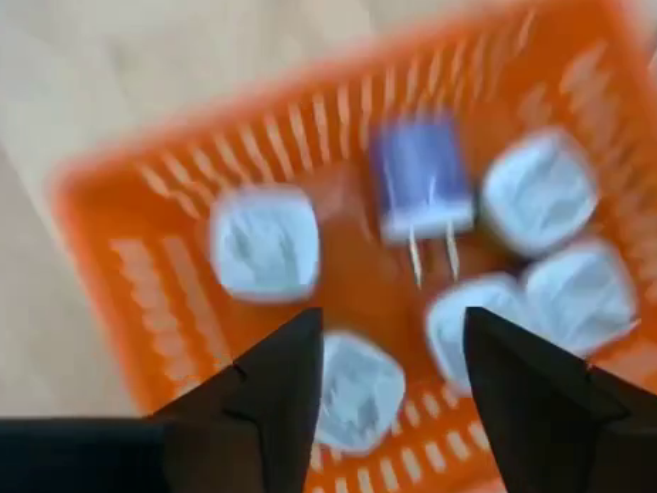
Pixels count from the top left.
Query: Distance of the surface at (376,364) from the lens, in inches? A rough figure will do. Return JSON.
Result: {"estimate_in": 5}
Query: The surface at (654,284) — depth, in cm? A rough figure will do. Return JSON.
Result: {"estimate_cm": 14}
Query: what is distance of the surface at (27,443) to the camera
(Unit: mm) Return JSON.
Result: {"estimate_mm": 36}
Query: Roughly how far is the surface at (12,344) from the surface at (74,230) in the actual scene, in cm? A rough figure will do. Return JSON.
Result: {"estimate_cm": 9}
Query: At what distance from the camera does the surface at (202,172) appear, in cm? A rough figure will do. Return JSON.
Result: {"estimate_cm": 13}
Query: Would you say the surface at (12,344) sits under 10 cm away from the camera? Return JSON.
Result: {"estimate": false}
